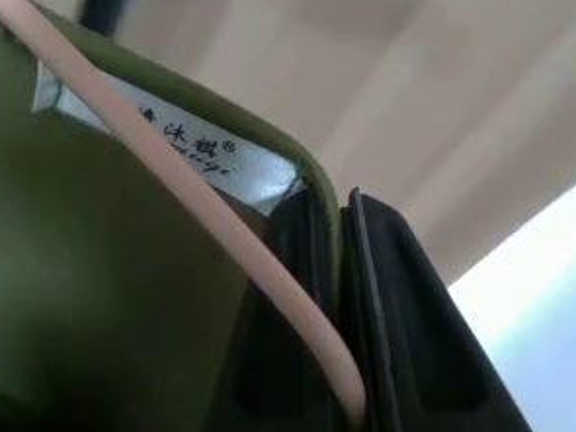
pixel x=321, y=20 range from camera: 26 inches.
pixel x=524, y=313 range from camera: 38 inches.
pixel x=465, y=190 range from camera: 37 inches.
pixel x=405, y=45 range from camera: 29 inches.
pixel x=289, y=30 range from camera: 26 inches.
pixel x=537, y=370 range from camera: 37 inches.
